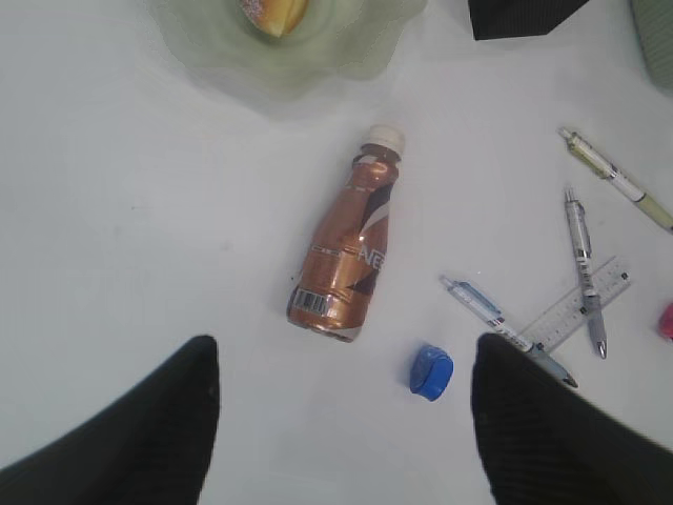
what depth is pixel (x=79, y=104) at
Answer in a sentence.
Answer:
Pixel (x=79, y=104) is at a depth of 39.6 centimetres.
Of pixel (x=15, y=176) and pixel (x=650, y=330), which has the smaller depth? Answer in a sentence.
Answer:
Comparing pixel (x=15, y=176) with pixel (x=650, y=330), the nearer to the camera is pixel (x=15, y=176).
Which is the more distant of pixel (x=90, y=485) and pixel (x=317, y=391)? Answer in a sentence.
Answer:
Between pixel (x=90, y=485) and pixel (x=317, y=391), the object deeper in the scene is pixel (x=317, y=391).
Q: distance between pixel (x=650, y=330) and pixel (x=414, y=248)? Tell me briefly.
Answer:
Straight-line distance, pixel (x=650, y=330) to pixel (x=414, y=248): 22.6 centimetres.
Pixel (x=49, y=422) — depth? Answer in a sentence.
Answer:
Pixel (x=49, y=422) is at a depth of 37.7 centimetres.
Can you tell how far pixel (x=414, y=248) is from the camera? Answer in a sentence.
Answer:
Looking through the camera, pixel (x=414, y=248) is about 43.1 centimetres away.
